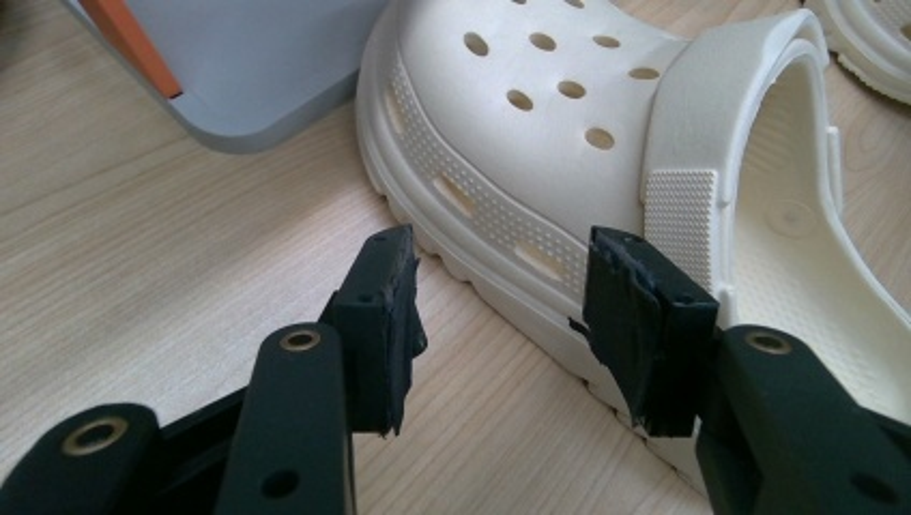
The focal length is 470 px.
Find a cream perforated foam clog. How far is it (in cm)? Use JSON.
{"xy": [555, 121], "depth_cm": 13.9}
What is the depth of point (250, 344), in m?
0.159
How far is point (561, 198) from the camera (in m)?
0.138
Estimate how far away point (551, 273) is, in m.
0.152
